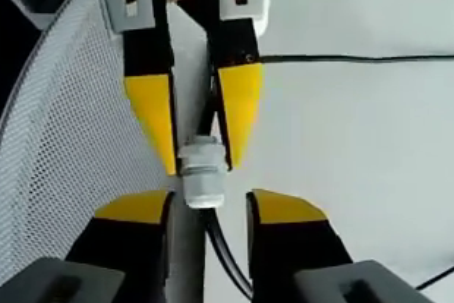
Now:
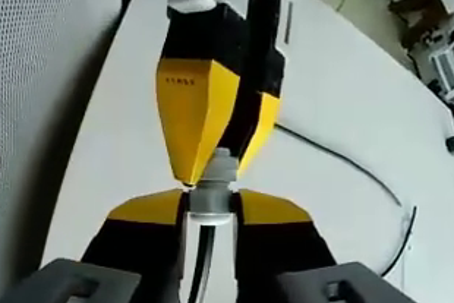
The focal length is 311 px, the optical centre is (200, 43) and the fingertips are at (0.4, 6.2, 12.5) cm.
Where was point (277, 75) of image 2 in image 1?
[244, 40]
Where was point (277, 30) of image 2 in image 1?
[220, 0]
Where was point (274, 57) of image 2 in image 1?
[230, 26]
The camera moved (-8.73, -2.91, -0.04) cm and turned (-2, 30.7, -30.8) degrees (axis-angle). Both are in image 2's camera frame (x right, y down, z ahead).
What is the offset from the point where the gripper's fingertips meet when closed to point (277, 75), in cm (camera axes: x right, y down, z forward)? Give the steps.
In image 1: (244, 40)
Lens distortion: small
Without the rotation = (244, 40) rotated by (2, -30.7, 30.8) degrees = (77, 7)
Shift in x = 77 - 277 = -200 px
Pixels from centre = 77 - 200 = -123 px
Depth = (focal length * move right - pixels from centre * move ahead) / shift = (311 * (-8.73) - (-123) * (-0.04)) / (-200) = (-2715.03 - 4.92) / (-200) = -2719.95 / (-200) = 13.6 cm
Right of the camera = (x - centre x) * depth / focal length = (277 - 200) * 13.6 / 311 = 3.4 cm
Down from the camera = (y - centre y) * depth / focal length = (75 - 43) * 13.6 / 311 = 1.4 cm
From the fingertips = (right, down, depth) - fingertips = (3.4, 1.4, 13.6) - (0.4, 6.2, 12.5) = (3.0, -4.8, 1.1) cm
Between the fingers? no
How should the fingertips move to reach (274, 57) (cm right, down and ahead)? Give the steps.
In image 1: (230, 26)
Lens distortion: small
Without the rotation = (230, 26) rotated by (2, -30.7, 30.8) degrees = (71, -15)
Shift in x = 71 - 274 = -203 px
Pixels from centre = 71 - 200 = -129 px
Depth = (focal length * move right - pixels from centre * move ahead) / shift = (311 * (-8.73) - (-129) * (-0.04)) / (-203) = (-2715.03 - 5.16) / (-203) = -2720.19 / (-203) = 13.4 cm
Right of the camera = (x - centre x) * depth / focal length = (274 - 200) * 13.4 / 311 = 3.2 cm
Down from the camera = (y - centre y) * depth / focal length = (57 - 43) * 13.4 / 311 = 0.6 cm
From the fingertips = (right, down, depth) - fingertips = (3.2, 0.6, 13.4) - (0.4, 6.2, 12.5) = (2.8, -5.6, 0.9) cm
Between the fingers? no
